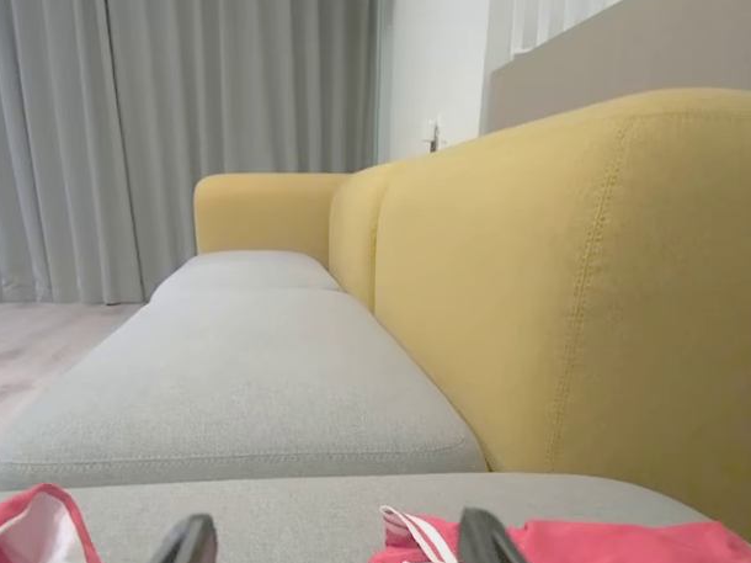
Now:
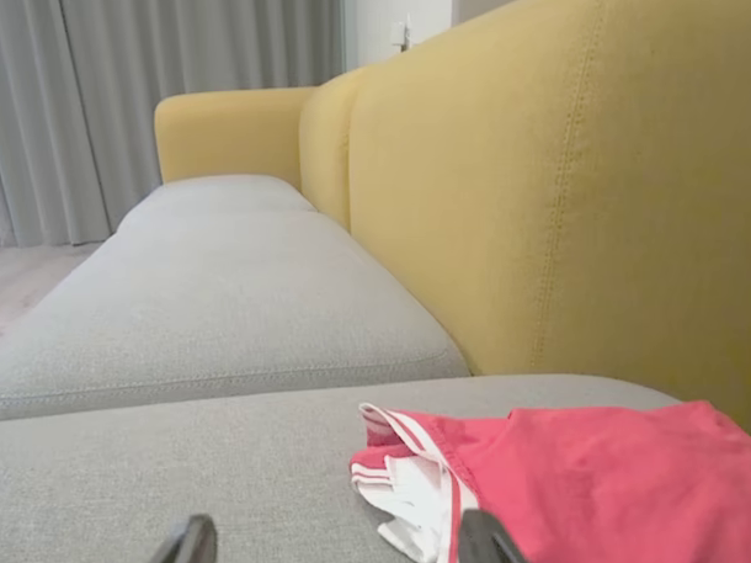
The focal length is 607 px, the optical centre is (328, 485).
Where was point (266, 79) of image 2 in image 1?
[301, 155]
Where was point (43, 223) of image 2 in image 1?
[80, 282]
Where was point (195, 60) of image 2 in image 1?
[235, 138]
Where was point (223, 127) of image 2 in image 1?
[258, 206]
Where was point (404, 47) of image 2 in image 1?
[434, 145]
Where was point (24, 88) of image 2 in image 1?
[74, 158]
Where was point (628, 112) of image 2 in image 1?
[646, 234]
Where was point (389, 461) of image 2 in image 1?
out of view
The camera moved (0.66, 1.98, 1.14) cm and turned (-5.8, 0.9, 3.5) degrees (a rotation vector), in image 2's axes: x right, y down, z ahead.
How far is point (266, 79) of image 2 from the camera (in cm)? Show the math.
Same point in image 1: (301, 155)
Lens distortion: small
With the camera's turn undone = (301, 155) rotated by (5.8, -0.9, -3.5) degrees = (266, 73)
Shift in y = 73 - 79 = -6 px, too small to triangulate
Estimated depth ≈ 319.7 cm
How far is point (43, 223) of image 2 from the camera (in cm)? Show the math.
Same point in image 1: (80, 282)
Lens distortion: small
With the camera's turn undone = (80, 282) rotated by (5.8, -0.9, -3.5) degrees = (44, 226)
Shift in y = 226 - 223 = 3 px, too small to triangulate
Estimated depth ≈ 336.6 cm
